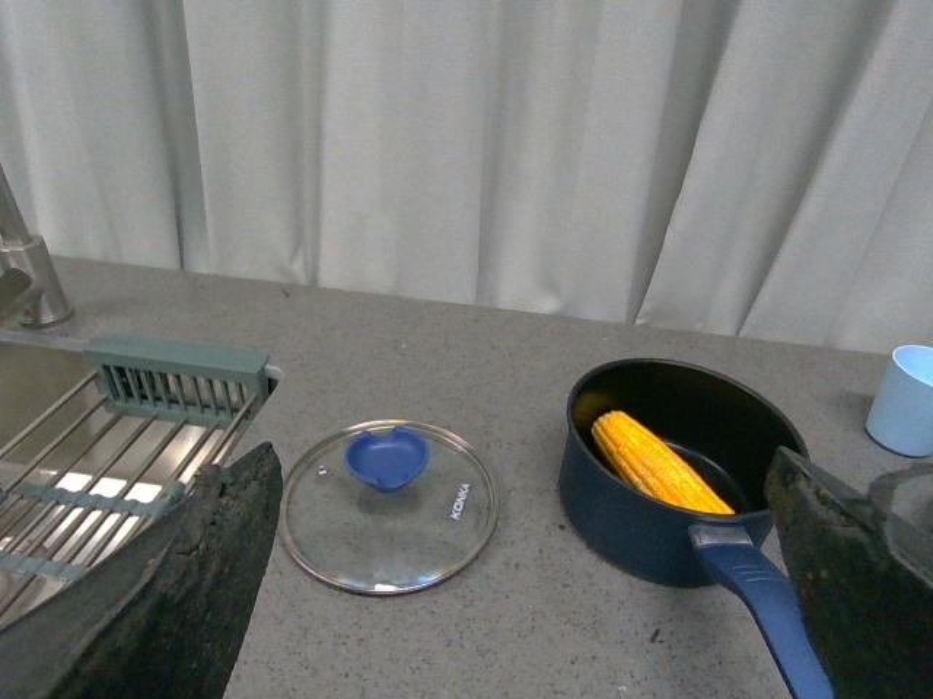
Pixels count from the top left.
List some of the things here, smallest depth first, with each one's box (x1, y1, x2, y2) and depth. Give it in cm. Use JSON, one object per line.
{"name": "yellow corn cob", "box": [592, 411, 735, 514], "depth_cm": 43.4}
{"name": "glass pot lid", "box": [280, 419, 500, 596], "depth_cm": 44.9}
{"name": "dark blue pot", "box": [558, 358, 806, 587], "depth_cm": 47.6}
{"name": "light blue cup", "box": [866, 345, 933, 457], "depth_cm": 52.9}
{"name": "metal sink", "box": [0, 329, 246, 628], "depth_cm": 55.4}
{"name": "white curtain", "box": [0, 0, 933, 351], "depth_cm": 59.8}
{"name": "metal faucet", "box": [0, 165, 73, 328], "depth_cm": 60.9}

